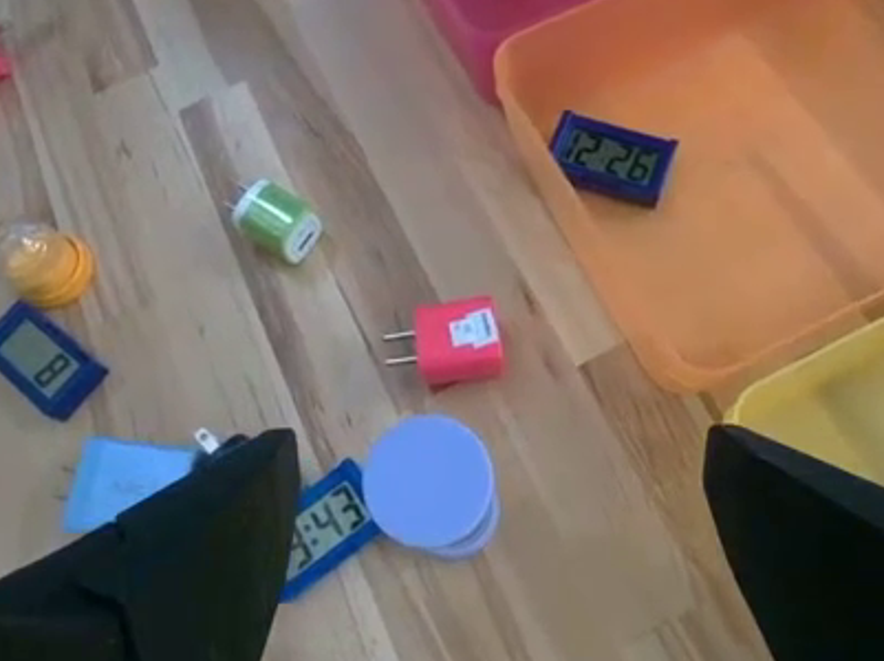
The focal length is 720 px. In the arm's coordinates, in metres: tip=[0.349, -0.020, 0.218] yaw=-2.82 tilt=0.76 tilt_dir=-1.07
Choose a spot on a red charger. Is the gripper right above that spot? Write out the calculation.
Red charger: at (457, 342)
Spot straight below the gripper: (555, 562)
Offset right in the image ≈ -0.038 m
Offset up in the image ≈ 0.092 m
Image right, in the arm's axes = (cos(yaw), sin(yaw)) = (cos(-2.82), sin(-2.82)) = (-0.949, -0.316)
Image up, in the arm's axes = (-sin(yaw), cos(yaw)) = (0.316, -0.949)
Move = offset right × image right + offset up × image up = -0.038 × (-0.949, -0.316) + 0.092 × (0.316, -0.949) = (0.065, -0.075) m
Target = tip + move = (0.349, -0.020) + (0.065, -0.075) = (0.414, -0.095) m
Distance to move = √(0.065² + (-0.075)²) = 0.099 m
Lined up (within 0.02 m)? 0.099 ≥ 0.02, so no
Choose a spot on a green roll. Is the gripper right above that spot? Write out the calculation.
Green roll: at (272, 221)
Spot straight below the gripper: (555, 562)
Offset right in the image ≈ -0.132 m
Offset up in the image ≈ 0.161 m
Image right, in the arm's axes = (cos(yaw), sin(yaw)) = (cos(-2.82), sin(-2.82)) = (-0.949, -0.316)
Image up, in the arm's axes = (-sin(yaw), cos(yaw)) = (0.316, -0.949)
Move = offset right × image right + offset up × image up = -0.132 × (-0.949, -0.316) + 0.161 × (0.316, -0.949) = (0.176, -0.111) m
Target = tip + move = (0.349, -0.020) + (0.176, -0.111) = (0.525, -0.131) m
Distance to move = √(0.176² + (-0.111)²) = 0.208 m
Lined up (within 0.02 m)? 0.208 ≥ 0.02, so no
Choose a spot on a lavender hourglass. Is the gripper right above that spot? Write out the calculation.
Lavender hourglass: at (433, 481)
Spot straight below the gripper: (555, 562)
Offset right in the image ≈ -0.036 m
Offset up in the image ≈ 0.018 m
Image right, in the arm's axes = (cos(yaw), sin(yaw)) = (cos(-2.82), sin(-2.82)) = (-0.949, -0.316)
Image up, in the arm's axes = (-sin(yaw), cos(yaw)) = (0.316, -0.949)
Move = offset right × image right + offset up × image up = -0.036 × (-0.949, -0.316) + 0.018 × (0.316, -0.949) = (0.040, -0.006) m
Target = tip + move = (0.349, -0.020) + (0.040, -0.006) = (0.389, -0.026) m
Distance to move = √(0.040² + (-0.006)²) = 0.040 m
Lined up (within 0.02 m)? 0.040 ≥ 0.02, so no
